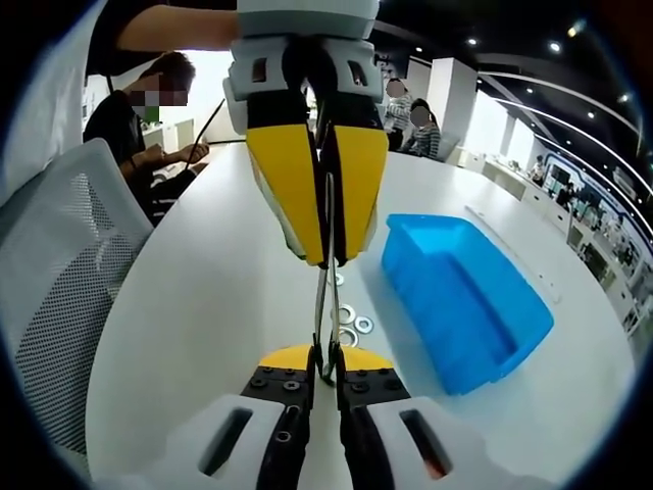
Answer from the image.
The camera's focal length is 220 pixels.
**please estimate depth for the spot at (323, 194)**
That's 6.6 cm.

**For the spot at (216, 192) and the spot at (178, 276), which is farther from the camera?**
The more distant is the spot at (216, 192).

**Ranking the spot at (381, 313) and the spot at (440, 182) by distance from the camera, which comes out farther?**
The spot at (440, 182) is further away.

